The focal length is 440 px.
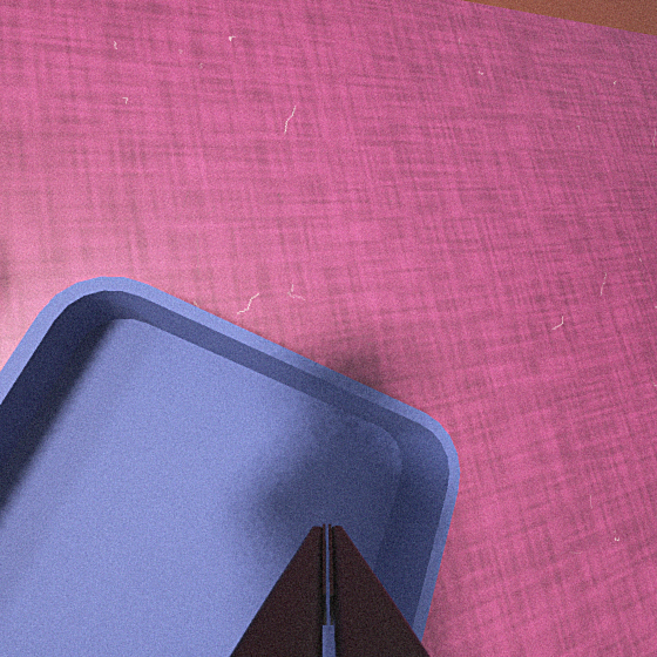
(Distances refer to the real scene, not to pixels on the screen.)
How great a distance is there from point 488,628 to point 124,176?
1.170ft

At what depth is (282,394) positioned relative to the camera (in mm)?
260

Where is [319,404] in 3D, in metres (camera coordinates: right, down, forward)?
(-0.005, 0.046, 0.266)

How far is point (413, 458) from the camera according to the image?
0.26 m

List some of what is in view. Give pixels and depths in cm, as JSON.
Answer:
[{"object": "bin", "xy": [194, 479], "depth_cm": 23.4}]

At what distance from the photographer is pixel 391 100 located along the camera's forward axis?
34.5 centimetres

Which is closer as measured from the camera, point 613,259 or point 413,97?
point 413,97

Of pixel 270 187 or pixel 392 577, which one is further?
pixel 270 187

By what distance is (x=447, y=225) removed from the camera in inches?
13.18

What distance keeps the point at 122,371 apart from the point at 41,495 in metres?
0.07

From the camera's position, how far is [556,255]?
1.202 feet

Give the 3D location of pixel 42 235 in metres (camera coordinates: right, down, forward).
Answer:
(-0.157, -0.051, 0.239)

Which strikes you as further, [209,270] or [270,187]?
[270,187]

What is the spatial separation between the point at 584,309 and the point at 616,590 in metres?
0.21

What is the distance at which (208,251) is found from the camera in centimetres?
26.8

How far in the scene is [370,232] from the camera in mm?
310

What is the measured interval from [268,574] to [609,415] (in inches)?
11.22

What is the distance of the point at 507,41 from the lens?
409 mm
